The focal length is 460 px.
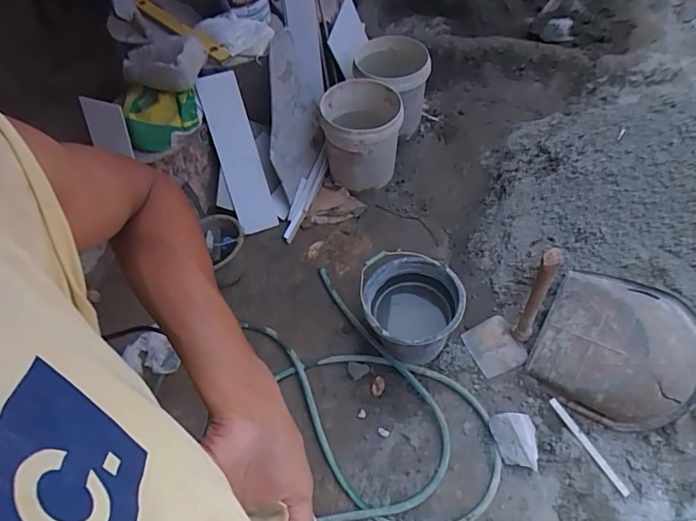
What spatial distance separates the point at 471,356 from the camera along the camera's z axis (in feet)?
4.844

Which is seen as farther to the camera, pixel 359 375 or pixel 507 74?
pixel 507 74

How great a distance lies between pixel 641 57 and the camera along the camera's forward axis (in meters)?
1.981

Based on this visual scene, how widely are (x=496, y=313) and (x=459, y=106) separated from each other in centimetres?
102.0

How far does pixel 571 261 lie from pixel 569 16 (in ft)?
4.866

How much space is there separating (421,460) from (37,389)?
4.143 ft

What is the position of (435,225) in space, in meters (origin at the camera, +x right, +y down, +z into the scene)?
(0.337, -0.133, 1.785)

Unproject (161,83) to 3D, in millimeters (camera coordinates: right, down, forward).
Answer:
(-591, -559, 1469)

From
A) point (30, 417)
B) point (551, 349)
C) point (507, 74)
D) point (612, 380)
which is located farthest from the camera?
point (507, 74)

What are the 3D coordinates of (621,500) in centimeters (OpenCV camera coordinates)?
(72.0, 63.3, 122.3)

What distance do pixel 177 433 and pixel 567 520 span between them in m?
1.273

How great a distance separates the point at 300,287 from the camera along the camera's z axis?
5.520 feet

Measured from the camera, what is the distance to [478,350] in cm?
148.7

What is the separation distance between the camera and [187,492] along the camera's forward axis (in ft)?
0.952

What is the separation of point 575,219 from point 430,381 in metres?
0.680

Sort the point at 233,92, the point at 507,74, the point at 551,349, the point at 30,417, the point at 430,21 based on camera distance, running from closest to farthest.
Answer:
the point at 30,417 < the point at 551,349 < the point at 233,92 < the point at 507,74 < the point at 430,21

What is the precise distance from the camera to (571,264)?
142.6 cm

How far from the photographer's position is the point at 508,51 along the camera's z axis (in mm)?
2106

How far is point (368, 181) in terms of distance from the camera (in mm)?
1853

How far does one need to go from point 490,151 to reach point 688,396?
1.074 m

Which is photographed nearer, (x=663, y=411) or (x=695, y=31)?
(x=663, y=411)

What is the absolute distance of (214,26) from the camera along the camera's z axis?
166.5 centimetres
